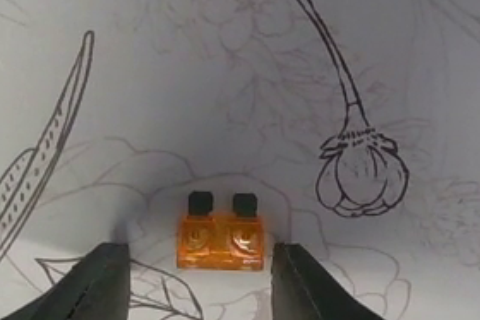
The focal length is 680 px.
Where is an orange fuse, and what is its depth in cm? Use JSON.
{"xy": [211, 242], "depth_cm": 14.4}
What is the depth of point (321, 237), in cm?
14.7
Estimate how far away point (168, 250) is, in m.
0.15
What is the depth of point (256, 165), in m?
0.14
